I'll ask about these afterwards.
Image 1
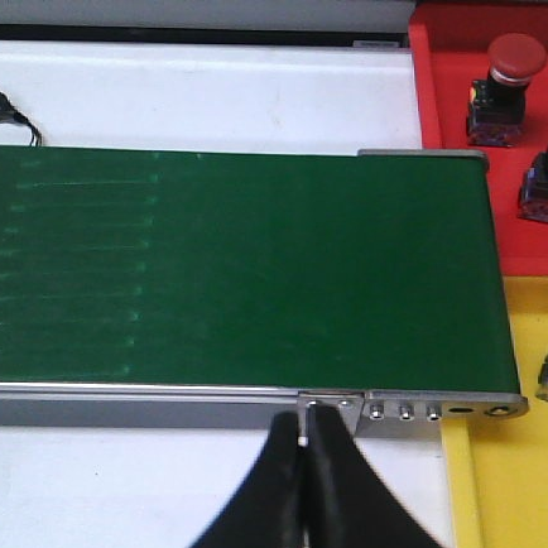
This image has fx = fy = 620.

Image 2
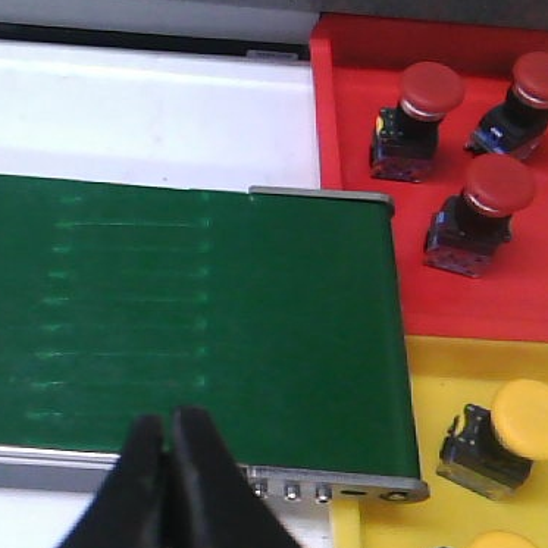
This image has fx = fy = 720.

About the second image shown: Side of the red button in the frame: right.
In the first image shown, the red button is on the right.
